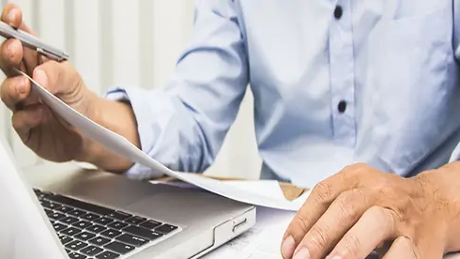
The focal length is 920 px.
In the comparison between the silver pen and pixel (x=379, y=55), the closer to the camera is the silver pen.
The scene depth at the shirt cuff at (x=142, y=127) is 1112 mm.
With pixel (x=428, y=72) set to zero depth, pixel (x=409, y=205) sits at -324 mm.
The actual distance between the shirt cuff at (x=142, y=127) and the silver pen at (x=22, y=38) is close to 254 mm.
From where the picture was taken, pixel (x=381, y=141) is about 1127 mm away.
